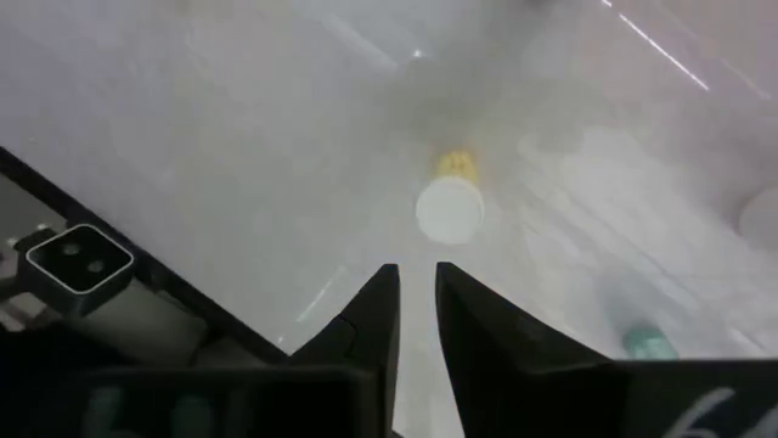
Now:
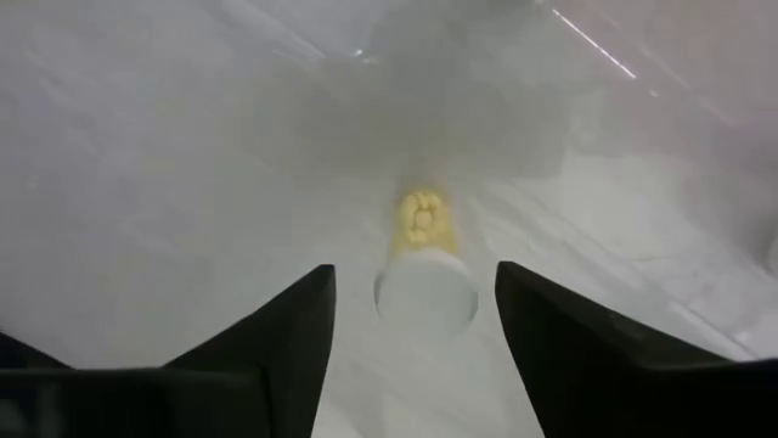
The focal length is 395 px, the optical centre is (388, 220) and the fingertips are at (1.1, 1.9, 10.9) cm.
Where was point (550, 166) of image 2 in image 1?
[564, 142]
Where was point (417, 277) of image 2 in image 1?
[447, 196]
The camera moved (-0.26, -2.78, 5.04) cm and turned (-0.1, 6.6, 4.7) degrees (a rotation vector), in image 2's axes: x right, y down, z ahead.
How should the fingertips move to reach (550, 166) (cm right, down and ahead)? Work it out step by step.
Same point in image 1: (564, 142)
Lens distortion: small
With the camera's turn undone = (564, 142) rotated by (0.1, -6.6, -4.7) degrees = (505, 133)
Shift in x = 505 - 550 = -45 px
Pixels from centre = 505 - 388 = 117 px
Depth = (focal length * move right - pixels from centre * move ahead) / shift = (395 * (-0.26) - 117 * 5.04) / (-45) = (-102.7 - 589.68) / (-45) = -692.38 / (-45) = 15.4 cm
Right of the camera = (x - centre x) * depth / focal length = (550 - 388) * 15.4 / 395 = 6.3 cm
Down from the camera = (y - centre y) * depth / focal length = (166 - 220) * 15.4 / 395 = -2.1 cm
From the fingertips = (right, down, depth) - fingertips = (6.3, -2.1, 15.4) - (1.1, 1.9, 10.9) = (5.2, -4.0, 4.5) cm
Would the fingertips close on that exact spot? no
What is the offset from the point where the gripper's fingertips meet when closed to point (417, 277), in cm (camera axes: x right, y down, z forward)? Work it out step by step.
Same point in image 1: (447, 196)
Lens distortion: small
With the camera's turn undone = (447, 196) rotated by (0.1, -6.6, -4.7) degrees = (399, 193)
Shift in y = 193 - 277 = -84 px
Pixels from centre = 193 - 220 = -27 px
Depth = (focal length * move down - pixels from centre * move ahead) / shift = (395 * (-2.78) - (-27) * 5.04) / (-84) = (-1098.1 - (-136.08)) / (-84) = -962.02 / (-84) = 11.5 cm
Right of the camera = (x - centre x) * depth / focal length = (417 - 388) * 11.5 / 395 = 0.8 cm
Down from the camera = (y - centre y) * depth / focal length = (277 - 220) * 11.5 / 395 = 1.7 cm
From the fingertips = (right, down, depth) - fingertips = (0.8, 1.7, 11.5) - (1.1, 1.9, 10.9) = (-0.3, -0.2, 0.6) cm
Would the fingertips close on that exact spot? maybe
